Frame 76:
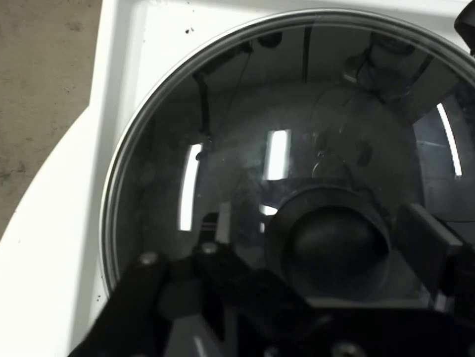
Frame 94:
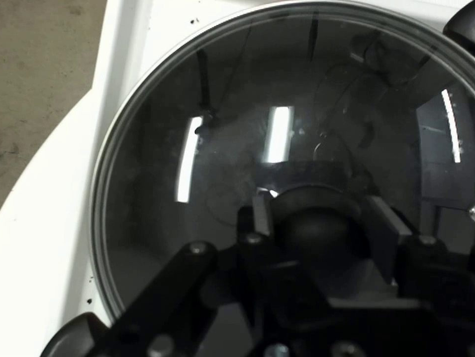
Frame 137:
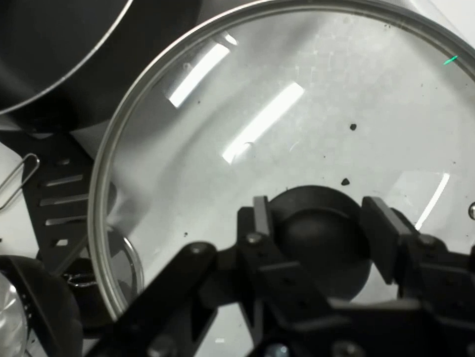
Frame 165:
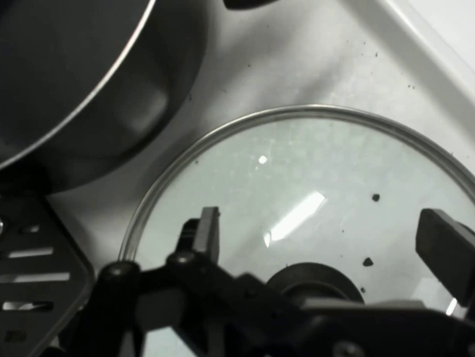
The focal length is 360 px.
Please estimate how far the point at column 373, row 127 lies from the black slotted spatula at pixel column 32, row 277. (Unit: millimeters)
~242 millimeters
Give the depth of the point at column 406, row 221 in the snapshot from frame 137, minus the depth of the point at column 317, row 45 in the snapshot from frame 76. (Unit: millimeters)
-64 millimeters
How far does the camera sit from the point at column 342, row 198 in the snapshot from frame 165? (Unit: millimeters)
~238 millimeters
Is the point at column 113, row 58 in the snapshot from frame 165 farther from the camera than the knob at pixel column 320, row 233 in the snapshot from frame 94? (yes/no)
yes
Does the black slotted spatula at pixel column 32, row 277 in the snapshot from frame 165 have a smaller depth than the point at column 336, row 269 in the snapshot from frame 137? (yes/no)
no
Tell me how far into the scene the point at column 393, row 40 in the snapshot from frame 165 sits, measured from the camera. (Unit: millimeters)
~238 millimeters
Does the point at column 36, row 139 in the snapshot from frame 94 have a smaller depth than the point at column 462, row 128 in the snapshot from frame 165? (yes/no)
no
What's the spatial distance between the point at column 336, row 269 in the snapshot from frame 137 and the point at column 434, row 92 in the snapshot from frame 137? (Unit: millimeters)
~174 millimeters
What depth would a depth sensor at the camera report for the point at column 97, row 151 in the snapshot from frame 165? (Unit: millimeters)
~188 millimeters
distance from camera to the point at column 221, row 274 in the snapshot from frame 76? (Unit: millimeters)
~110 millimeters
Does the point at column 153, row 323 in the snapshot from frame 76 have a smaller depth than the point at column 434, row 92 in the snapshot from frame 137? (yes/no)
yes
